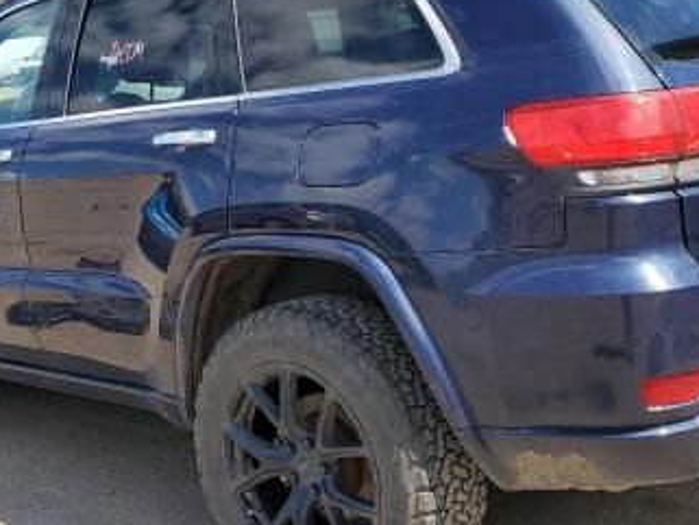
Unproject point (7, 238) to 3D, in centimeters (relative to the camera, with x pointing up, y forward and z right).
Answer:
(9, 397, -122)

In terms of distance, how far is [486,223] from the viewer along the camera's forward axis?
2.61 m

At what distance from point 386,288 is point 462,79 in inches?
20.9

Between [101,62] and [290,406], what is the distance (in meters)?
1.41

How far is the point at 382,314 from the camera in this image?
2952 millimetres

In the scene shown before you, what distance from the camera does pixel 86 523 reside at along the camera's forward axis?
3.86m

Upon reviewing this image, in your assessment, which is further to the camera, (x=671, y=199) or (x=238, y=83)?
(x=238, y=83)

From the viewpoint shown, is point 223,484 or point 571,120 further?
point 223,484

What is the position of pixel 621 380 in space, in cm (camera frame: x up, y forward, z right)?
(-26, 253, 60)

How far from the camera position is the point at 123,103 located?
3.61m

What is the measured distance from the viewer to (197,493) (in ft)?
13.3

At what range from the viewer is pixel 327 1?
10.1 ft

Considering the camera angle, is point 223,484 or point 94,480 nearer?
point 223,484

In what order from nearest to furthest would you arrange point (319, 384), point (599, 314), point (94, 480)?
point (599, 314) → point (319, 384) → point (94, 480)

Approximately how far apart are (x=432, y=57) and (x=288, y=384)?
3.14 feet

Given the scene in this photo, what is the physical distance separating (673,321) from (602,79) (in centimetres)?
56

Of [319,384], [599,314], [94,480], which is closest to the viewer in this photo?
[599,314]

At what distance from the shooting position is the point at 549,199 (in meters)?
2.54

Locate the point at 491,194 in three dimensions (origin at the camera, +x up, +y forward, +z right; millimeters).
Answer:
(154, 2604, 321)

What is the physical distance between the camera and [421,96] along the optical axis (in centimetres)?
274

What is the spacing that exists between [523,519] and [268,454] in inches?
39.8

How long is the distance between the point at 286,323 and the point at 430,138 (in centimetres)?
67

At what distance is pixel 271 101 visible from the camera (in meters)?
3.08
